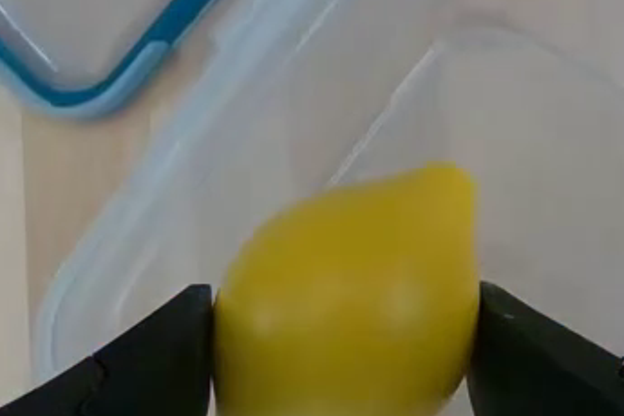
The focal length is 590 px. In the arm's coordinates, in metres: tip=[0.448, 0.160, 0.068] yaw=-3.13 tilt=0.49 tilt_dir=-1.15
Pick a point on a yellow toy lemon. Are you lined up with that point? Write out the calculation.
Yellow toy lemon: pixel (348, 297)
Going straight down, the gripper lands at: (341, 312)
Gap right in the image ≈ 0.004 m
Gap up in the image ≈ 0.005 m
Image right, in the arm's axes = (cos(yaw), sin(yaw)) = (cos(-3.13), sin(-3.13)) = (-1.000, -0.012)
Image up, in the arm's axes = (-sin(yaw), cos(yaw)) = (0.012, -1.000)
Move = gap right · image right + gap up · image up = 0.004 · (-1.000, -0.012) + 0.005 · (0.012, -1.000) = (-0.004, -0.005) m
New position = tip + move = (0.448, 0.160) + (-0.004, -0.005) = (0.444, 0.155) m
Distance to move = √((-0.004)² + (-0.005)²) = 0.006 m
Lined up (within 0.02 m)? 0.006 < 0.02, so yes
